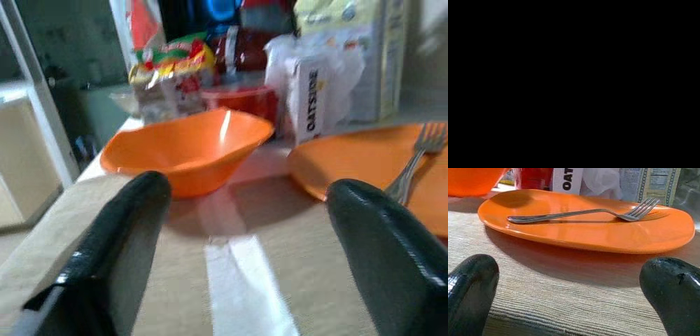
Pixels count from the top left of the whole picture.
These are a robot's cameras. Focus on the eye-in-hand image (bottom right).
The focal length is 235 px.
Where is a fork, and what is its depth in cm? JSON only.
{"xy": [631, 215], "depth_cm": 28.5}
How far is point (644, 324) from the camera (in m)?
0.110
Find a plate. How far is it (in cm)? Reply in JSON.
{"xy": [599, 228], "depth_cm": 24.4}
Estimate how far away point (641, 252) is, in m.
0.165
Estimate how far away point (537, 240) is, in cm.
16.9
